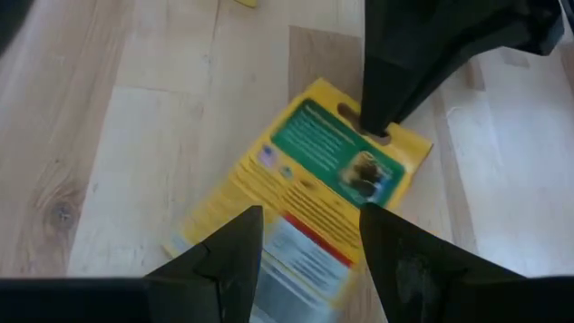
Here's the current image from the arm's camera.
How far do you reckon the surface at 418,245 is from the surface at 122,140?
approximately 5.1 inches
How far do you reckon the surface at 471,121 is from the surface at 239,266?
approximately 7.0 inches
How far do you reckon the surface at 263,81 is from the surface at 408,89?
approximately 2.9 inches
Depth-wise, the surface at 263,81 or the surface at 408,89: which comes first?
the surface at 408,89
What's nearer the camera in this picture, the surface at 471,121 or the surface at 22,143?
the surface at 22,143
camera-to-surface at 122,140 minus camera-to-surface at 239,266?
approximately 2.6 inches
What depth does the camera see the surface at 418,245 at?
approximately 2.8 inches
